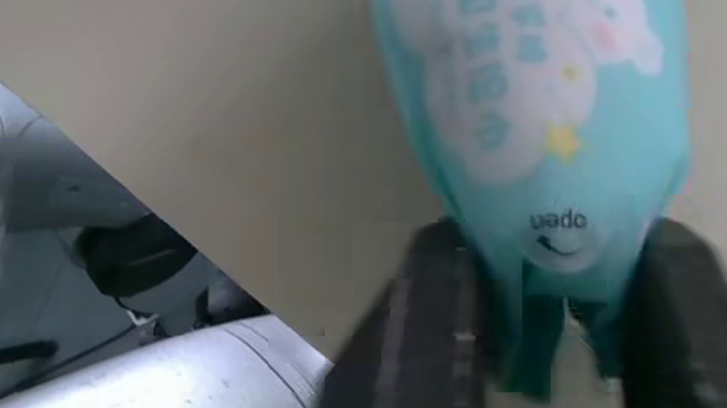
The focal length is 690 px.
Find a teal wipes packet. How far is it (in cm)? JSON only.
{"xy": [517, 34], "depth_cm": 7.8}
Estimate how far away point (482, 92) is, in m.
0.078
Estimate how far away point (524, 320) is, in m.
0.082
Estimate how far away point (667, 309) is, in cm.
7.1
